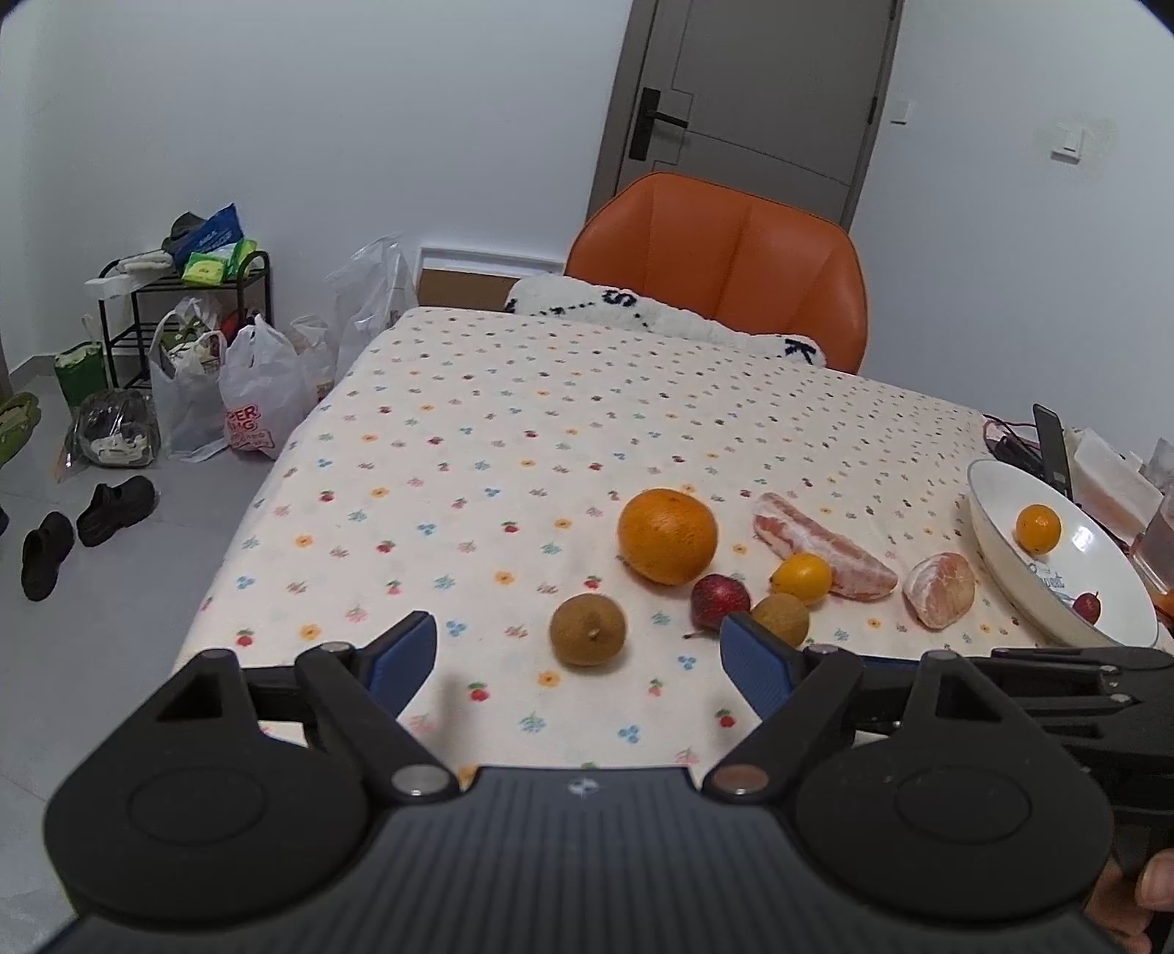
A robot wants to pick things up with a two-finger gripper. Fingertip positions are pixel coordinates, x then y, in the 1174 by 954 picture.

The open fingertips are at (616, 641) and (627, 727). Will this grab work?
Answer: No

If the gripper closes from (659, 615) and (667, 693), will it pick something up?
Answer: No

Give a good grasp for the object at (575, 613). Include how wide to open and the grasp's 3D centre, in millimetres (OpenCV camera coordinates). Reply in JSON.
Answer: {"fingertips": [[492, 623], [672, 650]], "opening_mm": 68, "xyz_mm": [0, 54, 195]}

